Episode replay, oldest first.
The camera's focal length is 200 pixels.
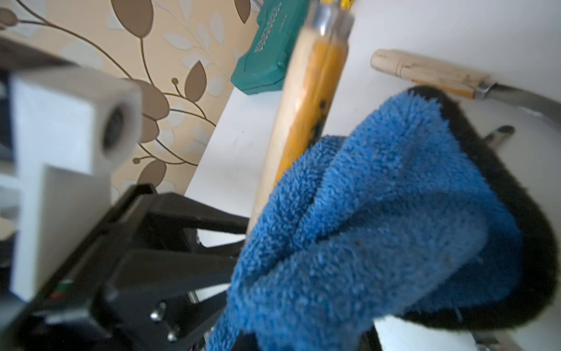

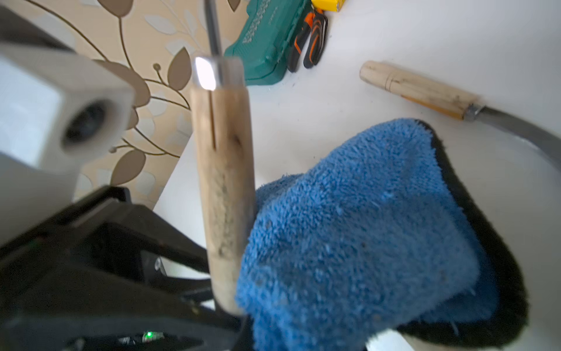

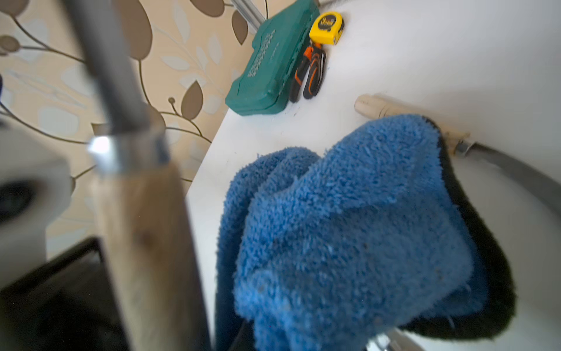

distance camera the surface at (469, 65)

8.4 inches

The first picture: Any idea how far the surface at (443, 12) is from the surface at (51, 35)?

27.8 inches

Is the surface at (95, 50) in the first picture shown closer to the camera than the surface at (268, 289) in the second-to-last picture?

No

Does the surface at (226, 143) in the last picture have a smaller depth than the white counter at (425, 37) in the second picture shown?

No

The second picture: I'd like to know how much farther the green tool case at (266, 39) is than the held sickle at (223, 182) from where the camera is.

11.4 inches

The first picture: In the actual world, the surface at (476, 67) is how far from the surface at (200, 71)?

24.5 inches

